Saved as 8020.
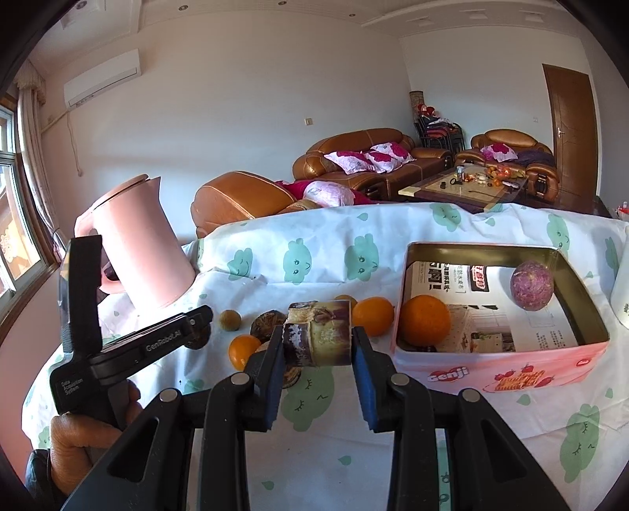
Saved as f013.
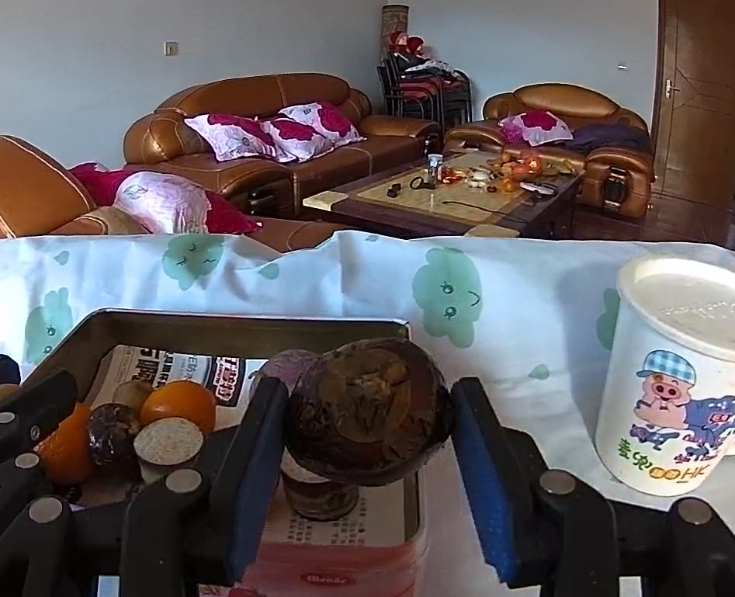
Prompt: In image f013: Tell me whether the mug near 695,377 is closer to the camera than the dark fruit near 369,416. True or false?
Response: false

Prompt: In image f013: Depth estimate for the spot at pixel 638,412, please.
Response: 18.7 cm

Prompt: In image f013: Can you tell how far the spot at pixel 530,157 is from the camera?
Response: 201.1 cm

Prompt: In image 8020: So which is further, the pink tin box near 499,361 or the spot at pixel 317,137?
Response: the spot at pixel 317,137

